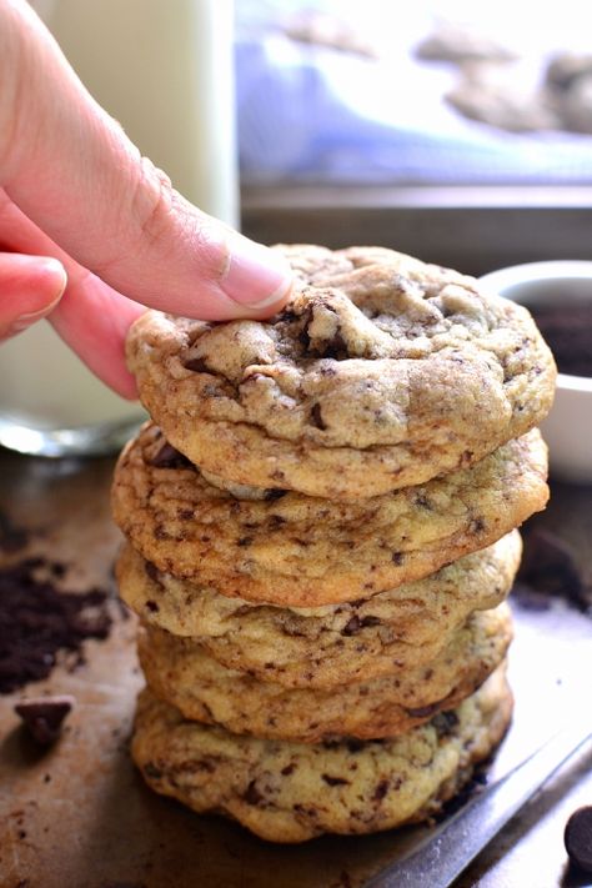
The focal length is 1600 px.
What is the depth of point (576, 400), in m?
0.362
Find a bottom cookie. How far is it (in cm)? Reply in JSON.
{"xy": [319, 769], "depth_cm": 29.6}
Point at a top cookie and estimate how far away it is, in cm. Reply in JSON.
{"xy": [349, 377], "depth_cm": 26.5}
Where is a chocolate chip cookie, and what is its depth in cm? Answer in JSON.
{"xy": [315, 526], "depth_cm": 27.1}
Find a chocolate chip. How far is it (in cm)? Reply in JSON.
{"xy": [44, 716], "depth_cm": 32.0}
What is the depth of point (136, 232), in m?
0.265
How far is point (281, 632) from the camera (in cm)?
28.2
